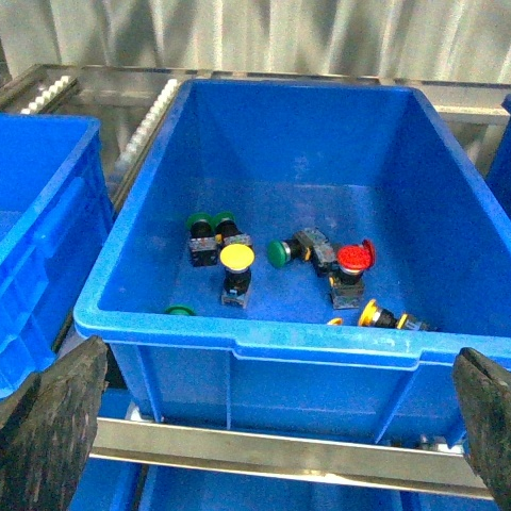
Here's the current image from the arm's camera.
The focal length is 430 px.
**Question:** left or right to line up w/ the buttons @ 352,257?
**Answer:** right

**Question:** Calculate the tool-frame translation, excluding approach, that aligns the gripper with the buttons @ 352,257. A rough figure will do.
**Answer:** 13 centimetres to the right, 19 centimetres down

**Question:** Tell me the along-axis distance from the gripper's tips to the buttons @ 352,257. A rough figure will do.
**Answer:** roughly 38 centimetres

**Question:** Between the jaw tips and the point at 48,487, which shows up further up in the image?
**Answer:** the jaw tips

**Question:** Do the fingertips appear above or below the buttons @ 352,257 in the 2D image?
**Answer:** below

